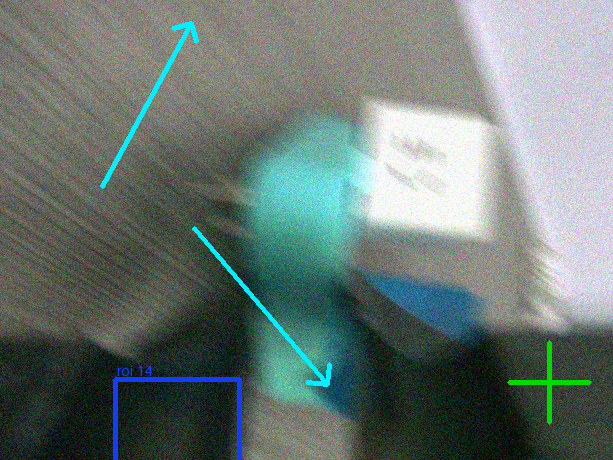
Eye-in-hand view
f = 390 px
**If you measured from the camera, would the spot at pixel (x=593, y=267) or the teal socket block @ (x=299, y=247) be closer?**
The teal socket block @ (x=299, y=247).

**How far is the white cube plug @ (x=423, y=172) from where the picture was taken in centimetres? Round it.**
18 cm.

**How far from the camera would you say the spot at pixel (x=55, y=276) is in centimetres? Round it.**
14 cm.

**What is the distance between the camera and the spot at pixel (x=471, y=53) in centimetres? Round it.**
44 cm.

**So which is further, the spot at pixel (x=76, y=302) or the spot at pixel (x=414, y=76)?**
The spot at pixel (x=414, y=76).

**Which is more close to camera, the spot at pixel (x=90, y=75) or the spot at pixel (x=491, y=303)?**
The spot at pixel (x=90, y=75).

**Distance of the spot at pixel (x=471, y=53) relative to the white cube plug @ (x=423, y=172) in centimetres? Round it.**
35 cm.

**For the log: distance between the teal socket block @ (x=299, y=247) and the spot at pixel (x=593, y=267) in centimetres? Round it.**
76 cm.

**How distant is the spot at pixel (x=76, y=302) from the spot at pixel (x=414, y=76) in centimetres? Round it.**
31 cm.

